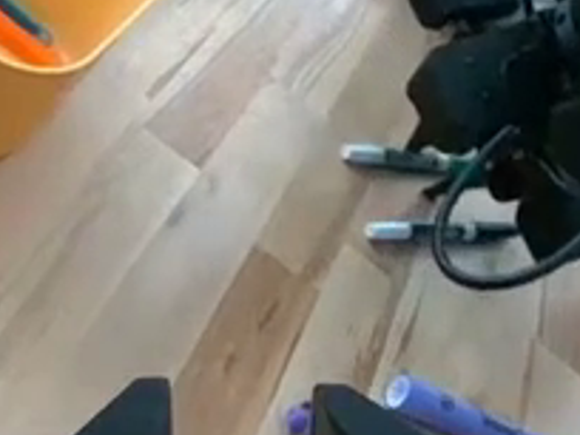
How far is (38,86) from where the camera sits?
35.3 cm

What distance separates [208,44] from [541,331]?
0.887ft

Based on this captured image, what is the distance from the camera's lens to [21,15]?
1.520 feet

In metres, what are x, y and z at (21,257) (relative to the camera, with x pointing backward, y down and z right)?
(-0.385, 0.017, -0.116)

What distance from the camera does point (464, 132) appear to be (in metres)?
0.490

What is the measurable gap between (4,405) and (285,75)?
0.320 metres

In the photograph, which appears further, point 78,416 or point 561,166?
point 561,166

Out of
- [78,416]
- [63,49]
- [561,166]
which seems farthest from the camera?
[63,49]

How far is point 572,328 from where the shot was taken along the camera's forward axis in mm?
612

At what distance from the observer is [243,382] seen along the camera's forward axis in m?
0.418

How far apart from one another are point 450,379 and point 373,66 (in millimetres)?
253

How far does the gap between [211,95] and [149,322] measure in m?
0.176

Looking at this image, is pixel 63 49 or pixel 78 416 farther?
pixel 63 49

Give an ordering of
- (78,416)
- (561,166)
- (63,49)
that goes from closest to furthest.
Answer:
(78,416), (561,166), (63,49)

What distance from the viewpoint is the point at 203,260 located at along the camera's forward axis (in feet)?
1.479

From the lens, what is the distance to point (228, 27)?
59.1 cm

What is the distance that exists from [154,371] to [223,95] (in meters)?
0.204

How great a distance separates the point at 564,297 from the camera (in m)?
0.632

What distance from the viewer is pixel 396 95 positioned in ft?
2.182

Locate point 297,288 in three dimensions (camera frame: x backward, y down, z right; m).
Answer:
(-0.480, 0.037, 0.002)

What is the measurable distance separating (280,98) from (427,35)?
0.714 feet

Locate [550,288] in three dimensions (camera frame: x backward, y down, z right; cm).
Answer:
(-62.5, 4.7, 16.7)

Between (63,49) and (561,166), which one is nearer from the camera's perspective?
(561,166)
